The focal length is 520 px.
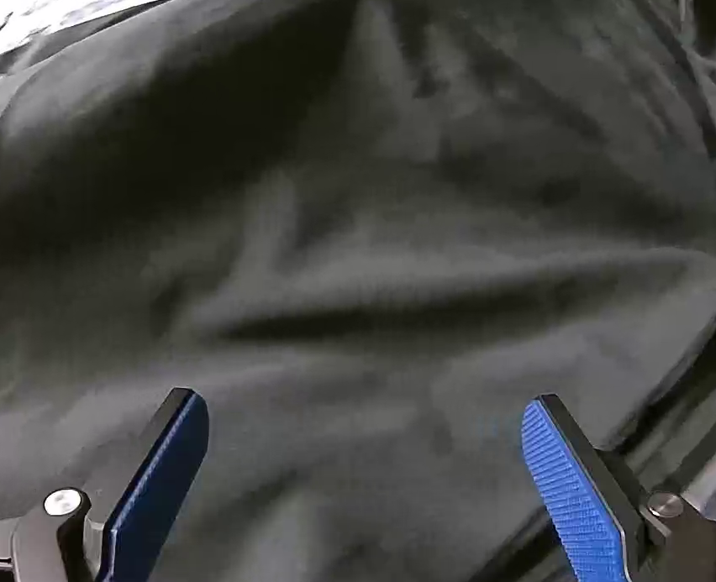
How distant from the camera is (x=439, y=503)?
0.15 meters

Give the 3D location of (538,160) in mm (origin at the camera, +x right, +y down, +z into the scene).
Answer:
(70, -50, 187)

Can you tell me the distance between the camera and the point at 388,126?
7.10 inches

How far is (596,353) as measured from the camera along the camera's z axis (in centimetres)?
17.0

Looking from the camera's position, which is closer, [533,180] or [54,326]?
[54,326]

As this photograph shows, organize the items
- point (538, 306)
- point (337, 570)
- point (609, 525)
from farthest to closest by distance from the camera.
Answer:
1. point (538, 306)
2. point (337, 570)
3. point (609, 525)

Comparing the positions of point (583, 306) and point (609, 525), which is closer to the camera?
point (609, 525)

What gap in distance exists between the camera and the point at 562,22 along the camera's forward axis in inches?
8.43

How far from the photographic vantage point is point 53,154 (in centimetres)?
15.6

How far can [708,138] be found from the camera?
21.3cm

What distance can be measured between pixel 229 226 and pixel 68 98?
3.27 inches

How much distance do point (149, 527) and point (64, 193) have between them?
12.3 centimetres

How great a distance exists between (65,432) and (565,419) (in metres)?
0.14

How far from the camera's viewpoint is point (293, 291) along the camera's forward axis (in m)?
0.16

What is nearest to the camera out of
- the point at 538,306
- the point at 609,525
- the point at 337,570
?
the point at 609,525

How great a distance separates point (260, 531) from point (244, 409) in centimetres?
3.7

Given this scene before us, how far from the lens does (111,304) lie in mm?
149

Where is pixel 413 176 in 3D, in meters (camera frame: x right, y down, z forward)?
(0.019, -0.039, 0.176)

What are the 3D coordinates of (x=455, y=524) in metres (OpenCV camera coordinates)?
(0.030, 0.073, 0.148)

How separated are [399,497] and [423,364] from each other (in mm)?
42

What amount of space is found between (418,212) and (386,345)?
0.154 ft

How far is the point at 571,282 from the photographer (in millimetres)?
176
